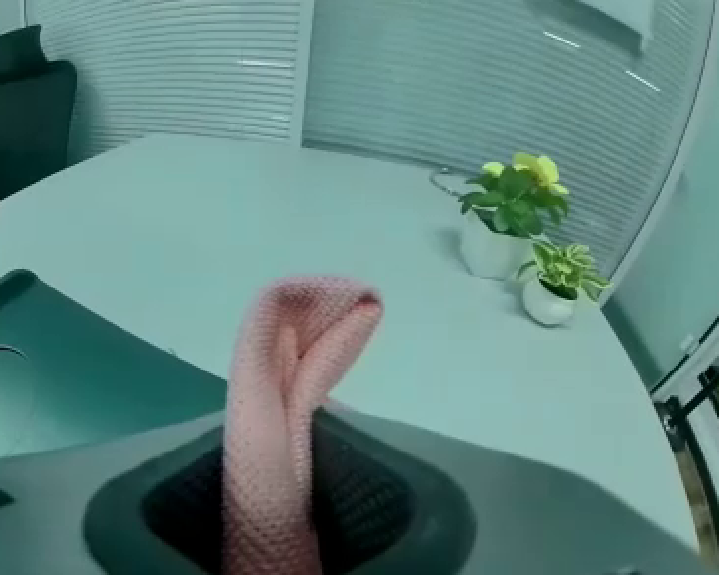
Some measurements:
I want to know how far the cloth @ <279, 471> is from the camera. Report lengths in centimeters.
Answer:
About 7.1cm.
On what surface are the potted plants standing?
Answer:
The potted plants are standing on a large, pale table with a smooth top.
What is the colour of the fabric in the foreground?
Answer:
The fabric in the foreground is pink.
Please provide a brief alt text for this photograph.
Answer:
A folded piece of fabric is held up in front of a table with two potted plants on it.
Depth to the point @ <22, 374>, please. Report lengths in centimeters.
Answer:
Roughly 9.1cm.
Estimate the real-world distance between the surface at <243, 16> and the cloth @ <279, 471>. Report lengths in centimeters.
Answer:
approx 85.3cm
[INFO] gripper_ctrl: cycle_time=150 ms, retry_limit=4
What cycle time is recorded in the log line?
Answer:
150 ms
